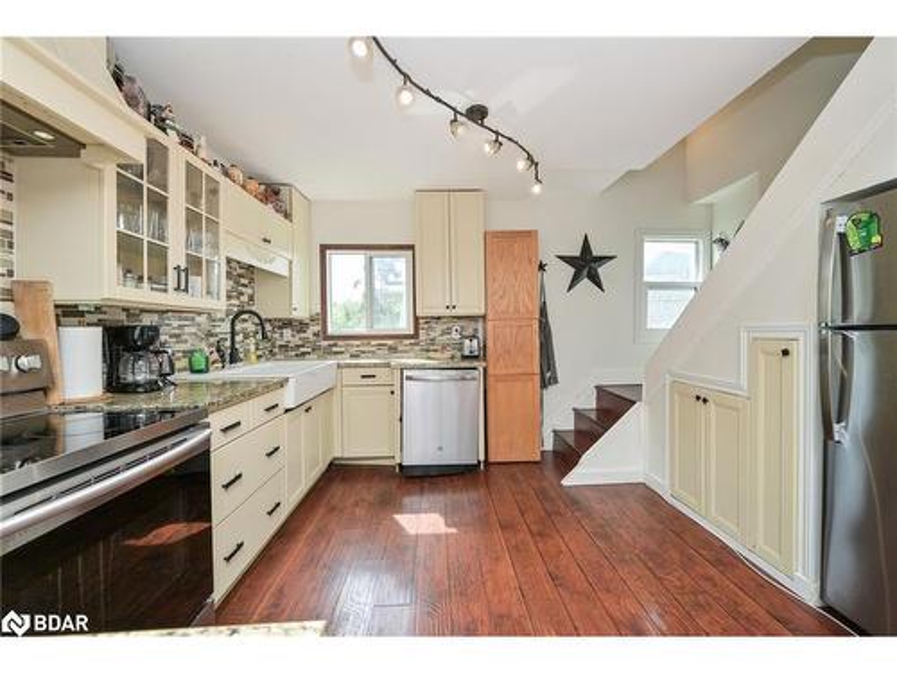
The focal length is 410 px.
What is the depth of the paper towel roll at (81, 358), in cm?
155.6
